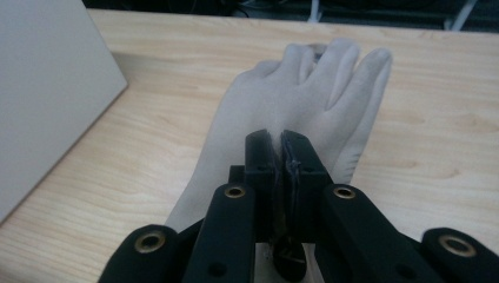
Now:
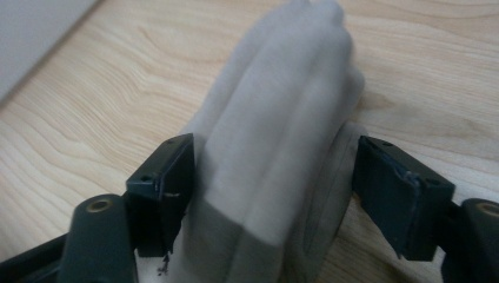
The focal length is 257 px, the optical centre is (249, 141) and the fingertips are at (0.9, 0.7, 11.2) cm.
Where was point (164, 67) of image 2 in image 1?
[190, 140]
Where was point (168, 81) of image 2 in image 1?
[197, 148]
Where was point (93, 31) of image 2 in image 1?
[118, 119]
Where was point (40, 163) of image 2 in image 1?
[106, 213]
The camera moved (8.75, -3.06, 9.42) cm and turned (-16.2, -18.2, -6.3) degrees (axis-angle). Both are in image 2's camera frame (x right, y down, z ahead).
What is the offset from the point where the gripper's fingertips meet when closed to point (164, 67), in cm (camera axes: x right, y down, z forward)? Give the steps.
In image 1: (190, 140)
Lens distortion: small
With the camera's turn undone = (190, 140) rotated by (16.2, 18.2, 6.3) degrees = (277, 63)
Disparity in x = 277 - 164 = 113 px
Pixels from centre = 277 - 249 = 28 px
Depth = (focal length · move right - pixels from centre · move ahead) / disparity = (257 · 8.75 - 28 · 9.42) / 113 = (2248.75 - 263.76) / 113 = 1984.99 / 113 = 17.6 cm
Right of the camera = (x - centre x) · depth / focal length = (164 - 249) · 17.6 / 257 = -5.8 cm
Down from the camera = (y - centre y) · depth / focal length = (67 - 141) · 17.6 / 257 = -5.1 cm
From the fingertips = (right, down, depth) - fingertips = (-5.8, -5.1, 17.6) - (0.9, 0.7, 11.2) = (-6.7, -5.8, 6.4) cm
Between the fingers? no
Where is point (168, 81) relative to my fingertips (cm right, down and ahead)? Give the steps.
In image 1: (197, 148)
Lens distortion: small
With the camera's turn undone = (197, 148) rotated by (16.2, 18.2, 6.3) degrees = (283, 72)
Disparity in x = 283 - 168 = 115 px
Pixels from centre = 283 - 249 = 34 px
Depth = (focal length · move right - pixels from centre · move ahead) / disparity = (257 · 8.75 - 34 · 9.42) / 115 = (2248.75 - 320.28) / 115 = 1928.47 / 115 = 16.8 cm
Right of the camera = (x - centre x) · depth / focal length = (168 - 249) · 16.8 / 257 = -5.3 cm
Down from the camera = (y - centre y) · depth / focal length = (81 - 141) · 16.8 / 257 = -3.9 cm
From the fingertips = (right, down, depth) - fingertips = (-5.3, -3.9, 16.8) - (0.9, 0.7, 11.2) = (-6.2, -4.6, 5.6) cm
Between the fingers? no
